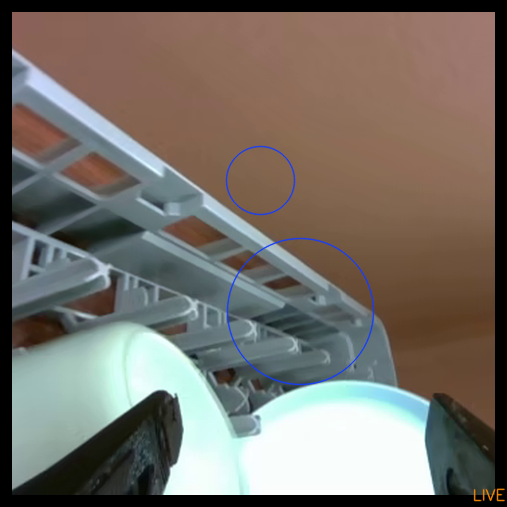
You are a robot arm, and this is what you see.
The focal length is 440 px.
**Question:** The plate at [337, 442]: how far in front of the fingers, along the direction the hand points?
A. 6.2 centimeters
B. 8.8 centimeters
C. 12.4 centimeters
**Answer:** C

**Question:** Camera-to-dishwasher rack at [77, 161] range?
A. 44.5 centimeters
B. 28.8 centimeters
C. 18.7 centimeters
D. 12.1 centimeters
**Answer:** C

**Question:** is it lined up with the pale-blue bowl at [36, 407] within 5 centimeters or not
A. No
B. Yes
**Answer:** A

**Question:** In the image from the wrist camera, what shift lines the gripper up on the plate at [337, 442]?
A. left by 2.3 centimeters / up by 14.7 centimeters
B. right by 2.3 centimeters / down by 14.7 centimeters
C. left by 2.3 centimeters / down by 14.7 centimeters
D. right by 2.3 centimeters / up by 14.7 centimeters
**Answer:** B

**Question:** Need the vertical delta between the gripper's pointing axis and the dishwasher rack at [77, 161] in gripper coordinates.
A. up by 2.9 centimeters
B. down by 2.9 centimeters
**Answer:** A

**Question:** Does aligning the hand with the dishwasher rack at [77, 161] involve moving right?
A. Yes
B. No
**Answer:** B

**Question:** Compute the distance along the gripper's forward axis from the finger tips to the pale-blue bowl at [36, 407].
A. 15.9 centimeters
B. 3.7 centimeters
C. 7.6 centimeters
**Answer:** B

